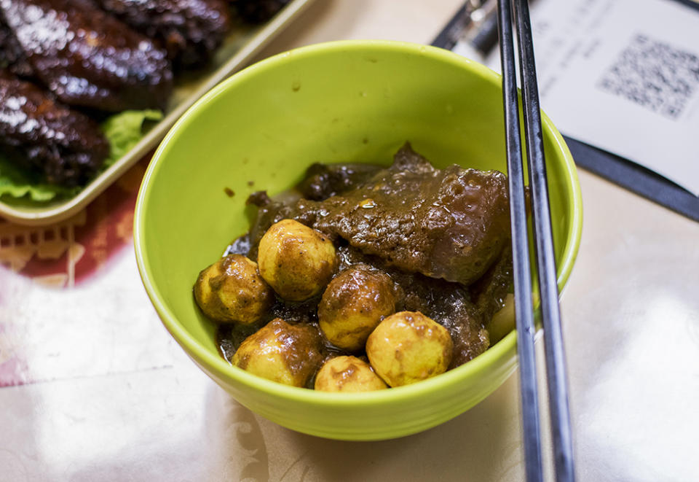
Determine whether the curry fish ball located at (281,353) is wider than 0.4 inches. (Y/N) Y.
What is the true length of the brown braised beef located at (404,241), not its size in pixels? Tip to tip, the brown braised beef located at (404,241) measures about 3.0 inches.
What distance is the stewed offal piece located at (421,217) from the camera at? The distance from the camera to the stewed offal piece located at (421,217) is 10.1 inches.
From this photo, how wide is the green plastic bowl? The breadth of the green plastic bowl is about 5.1 inches.
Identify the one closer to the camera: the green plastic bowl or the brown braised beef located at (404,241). Looking at the green plastic bowl and the brown braised beef located at (404,241), the camera sits closer to the brown braised beef.
